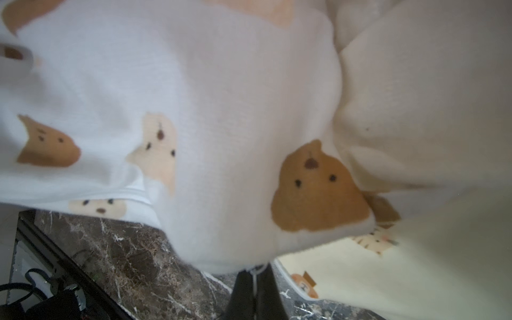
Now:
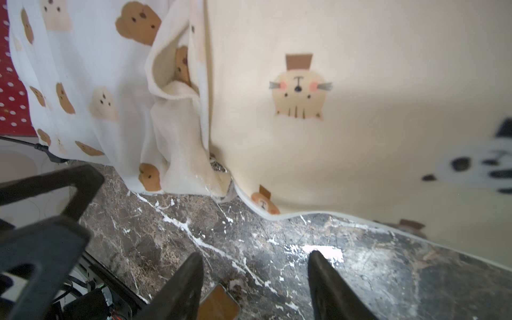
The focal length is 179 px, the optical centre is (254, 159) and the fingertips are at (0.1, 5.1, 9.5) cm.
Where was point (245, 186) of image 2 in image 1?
[288, 266]
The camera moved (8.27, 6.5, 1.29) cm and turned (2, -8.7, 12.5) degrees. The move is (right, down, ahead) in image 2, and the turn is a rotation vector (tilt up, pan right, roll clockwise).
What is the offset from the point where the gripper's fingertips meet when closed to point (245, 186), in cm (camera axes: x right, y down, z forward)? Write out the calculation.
Same point in image 1: (288, 266)
Lens distortion: small
Without the rotation = (288, 266) rotated by (-2, 8.7, -12.5) degrees = (343, 267)
Disparity in x = 343 - 245 = 98 px
Pixels from centre = 343 - 254 = 89 px
Depth = (focal length × move right - pixels from centre × move ahead) / disparity = (179 × 8.27 - 89 × 1.29) / 98 = (1480.33 - 114.81) / 98 = 1365.52 / 98 = 13.9 cm
Right of the camera = (x - centre x) × depth / focal length = (245 - 254) × 13.9 / 179 = -0.7 cm
Down from the camera = (y - centre y) × depth / focal length = (186 - 159) × 13.9 / 179 = 2.1 cm
Offset = (right, down, depth) - fingertips = (-0.7, 2.1, 13.9) - (0.1, 5.1, 9.5) = (-0.8, -3.0, 4.4) cm
Between the fingers? no
